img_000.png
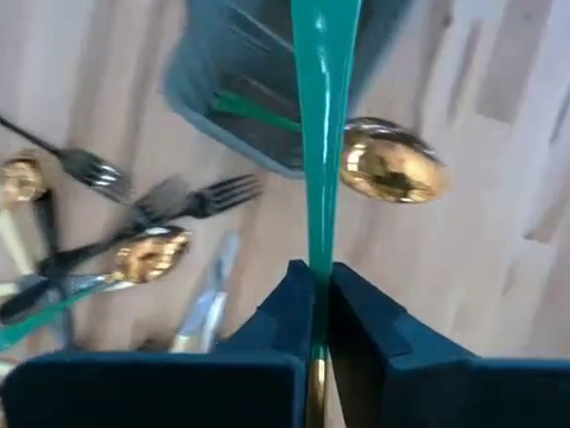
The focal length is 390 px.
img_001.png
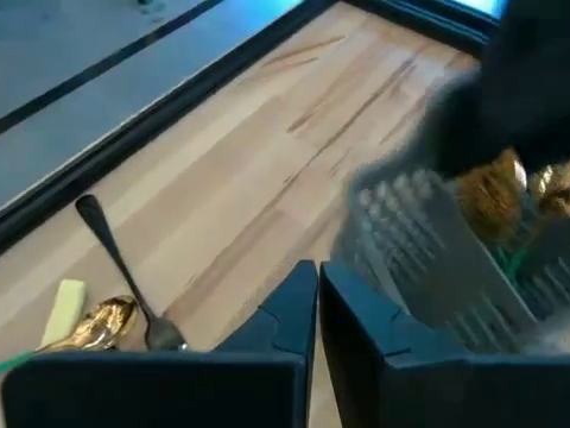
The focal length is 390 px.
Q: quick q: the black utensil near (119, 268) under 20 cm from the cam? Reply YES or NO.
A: NO
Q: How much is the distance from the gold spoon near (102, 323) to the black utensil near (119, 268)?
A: around 5.5 cm
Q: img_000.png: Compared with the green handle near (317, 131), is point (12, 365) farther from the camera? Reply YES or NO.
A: YES
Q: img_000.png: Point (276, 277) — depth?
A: around 37.0 cm
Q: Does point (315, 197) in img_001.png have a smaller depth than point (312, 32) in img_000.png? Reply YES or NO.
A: NO
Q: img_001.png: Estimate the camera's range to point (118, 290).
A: around 30.8 cm
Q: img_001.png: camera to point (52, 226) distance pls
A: around 33.3 cm
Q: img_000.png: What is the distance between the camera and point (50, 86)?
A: around 31.9 cm
